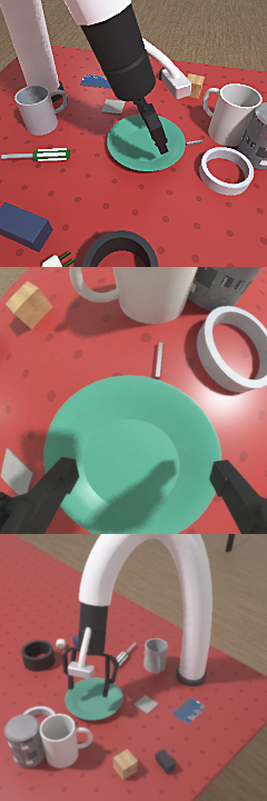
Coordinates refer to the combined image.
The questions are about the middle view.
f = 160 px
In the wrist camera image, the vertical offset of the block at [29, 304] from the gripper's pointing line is 0.14 m up.
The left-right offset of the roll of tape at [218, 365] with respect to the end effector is 0.06 m right.
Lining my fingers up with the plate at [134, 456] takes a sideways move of 0.01 m left.
